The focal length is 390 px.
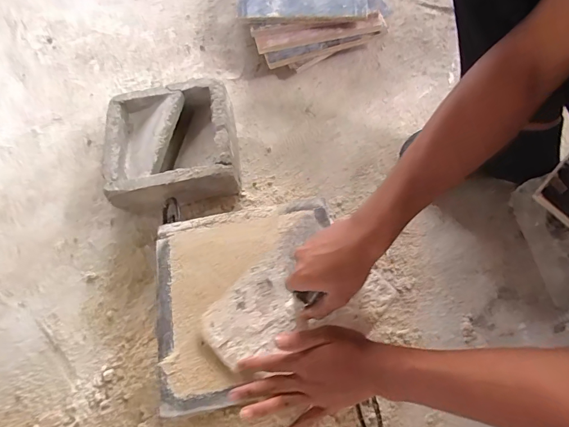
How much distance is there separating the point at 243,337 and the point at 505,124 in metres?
0.380

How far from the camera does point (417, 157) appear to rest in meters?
0.382

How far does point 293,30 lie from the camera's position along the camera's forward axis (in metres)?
0.714

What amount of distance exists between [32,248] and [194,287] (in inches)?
13.40

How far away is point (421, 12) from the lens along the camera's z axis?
797 mm

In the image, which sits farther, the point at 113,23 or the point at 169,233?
the point at 113,23

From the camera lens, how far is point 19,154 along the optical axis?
0.740 metres

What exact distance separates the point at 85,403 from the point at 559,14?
75.2 centimetres

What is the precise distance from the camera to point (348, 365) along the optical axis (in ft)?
1.403

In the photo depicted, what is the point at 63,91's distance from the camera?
773mm

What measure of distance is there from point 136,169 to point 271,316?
0.322m

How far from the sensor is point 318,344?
17.53 inches

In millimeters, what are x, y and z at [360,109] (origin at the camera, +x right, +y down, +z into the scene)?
(152, -207, 743)

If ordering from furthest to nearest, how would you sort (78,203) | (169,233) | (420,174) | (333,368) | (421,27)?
1. (421,27)
2. (78,203)
3. (169,233)
4. (333,368)
5. (420,174)

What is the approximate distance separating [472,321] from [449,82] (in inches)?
17.95

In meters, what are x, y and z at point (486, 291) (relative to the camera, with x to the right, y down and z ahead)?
(0.328, 0.126, 0.614)

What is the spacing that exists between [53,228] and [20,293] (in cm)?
11.0

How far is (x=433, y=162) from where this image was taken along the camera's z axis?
0.381 metres

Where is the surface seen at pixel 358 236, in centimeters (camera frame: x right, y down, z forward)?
(8.2, 2.3, 41.6)

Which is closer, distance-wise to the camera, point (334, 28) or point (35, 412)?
point (35, 412)

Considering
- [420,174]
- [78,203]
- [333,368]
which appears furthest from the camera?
[78,203]

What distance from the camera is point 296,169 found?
70.9cm

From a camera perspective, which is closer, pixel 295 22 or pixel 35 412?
pixel 35 412
